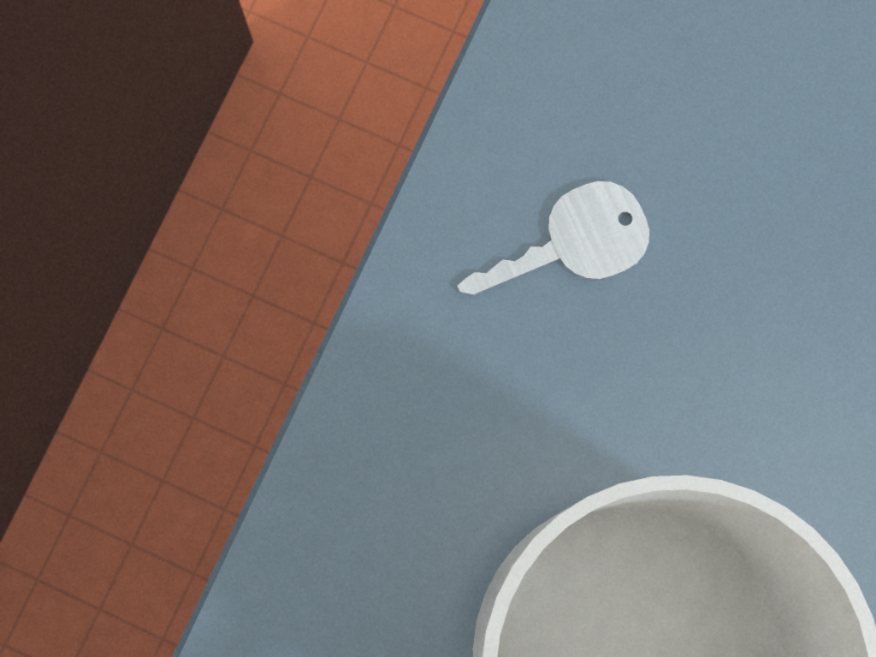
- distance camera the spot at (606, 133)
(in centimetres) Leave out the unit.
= 38.3
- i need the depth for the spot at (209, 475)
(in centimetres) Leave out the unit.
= 108.6
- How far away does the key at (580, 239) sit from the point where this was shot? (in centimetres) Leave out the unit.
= 37.4
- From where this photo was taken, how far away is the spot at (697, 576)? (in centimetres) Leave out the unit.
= 35.7
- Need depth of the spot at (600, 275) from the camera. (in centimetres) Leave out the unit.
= 37.3
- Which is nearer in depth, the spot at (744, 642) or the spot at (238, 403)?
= spot at (744, 642)
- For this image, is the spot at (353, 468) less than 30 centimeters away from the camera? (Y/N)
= N
